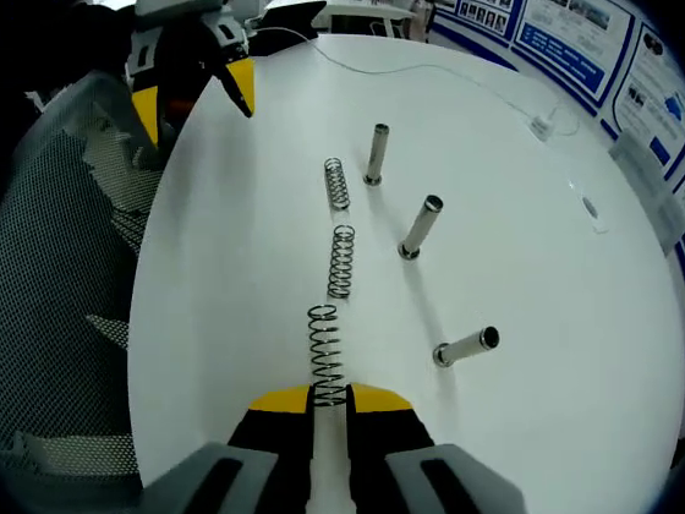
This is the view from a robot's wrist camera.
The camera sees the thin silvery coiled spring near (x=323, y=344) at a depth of 0.158 meters.
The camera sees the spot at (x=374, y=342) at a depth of 0.162 meters.
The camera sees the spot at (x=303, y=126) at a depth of 0.268 meters.
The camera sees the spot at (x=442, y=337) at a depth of 0.165 meters.
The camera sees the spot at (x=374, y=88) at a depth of 0.334 meters.
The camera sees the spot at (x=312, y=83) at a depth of 0.333 meters.
